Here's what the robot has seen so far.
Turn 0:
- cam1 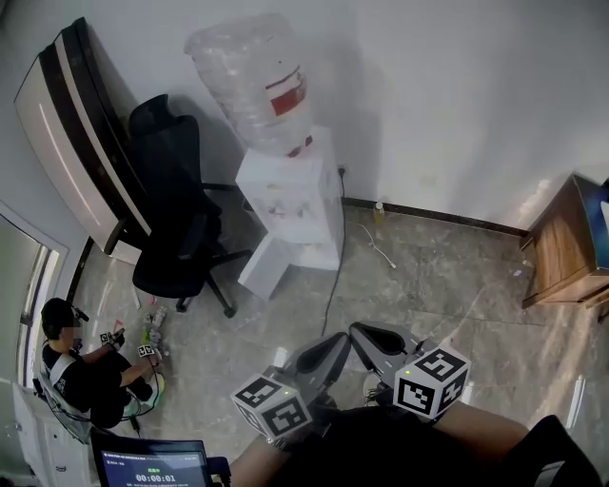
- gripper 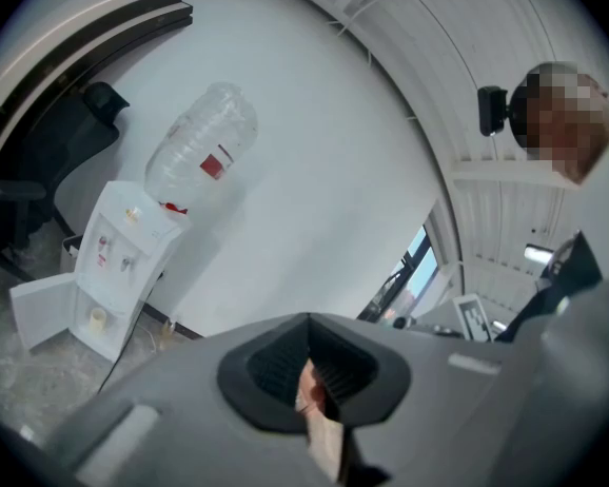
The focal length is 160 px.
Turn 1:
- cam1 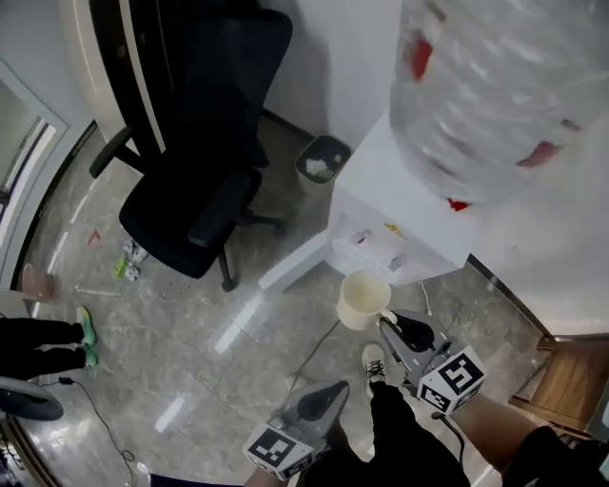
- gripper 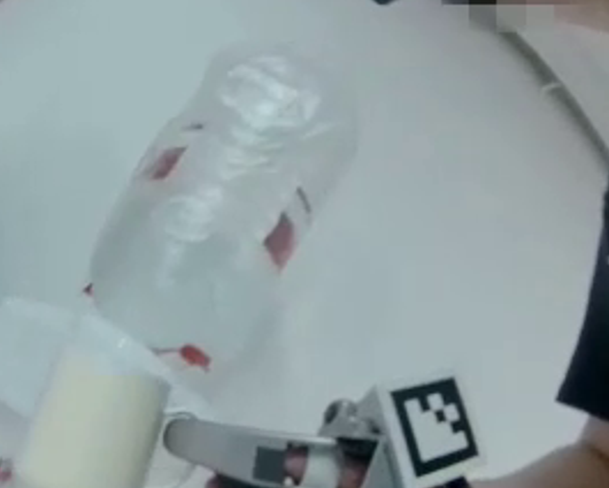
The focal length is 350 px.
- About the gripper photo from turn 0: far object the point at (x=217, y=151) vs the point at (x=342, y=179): the point at (x=342, y=179)
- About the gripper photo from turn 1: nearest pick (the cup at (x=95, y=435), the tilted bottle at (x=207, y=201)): the cup
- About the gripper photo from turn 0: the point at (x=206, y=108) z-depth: 35.9 cm
